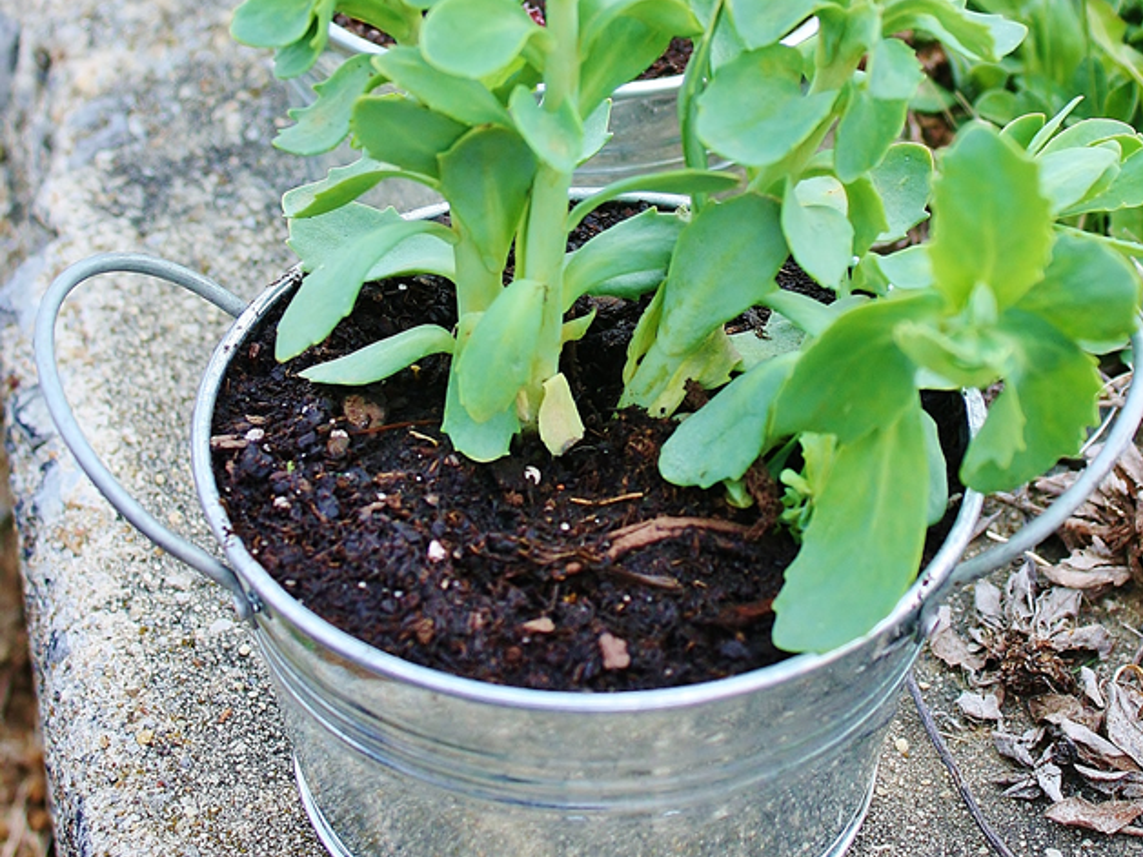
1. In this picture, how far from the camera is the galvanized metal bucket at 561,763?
20 inches.
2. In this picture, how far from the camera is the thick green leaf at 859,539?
20 inches.
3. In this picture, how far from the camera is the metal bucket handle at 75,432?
22 inches.
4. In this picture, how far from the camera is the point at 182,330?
29 inches.
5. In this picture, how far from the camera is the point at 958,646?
26 inches.
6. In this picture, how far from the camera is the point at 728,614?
21 inches.
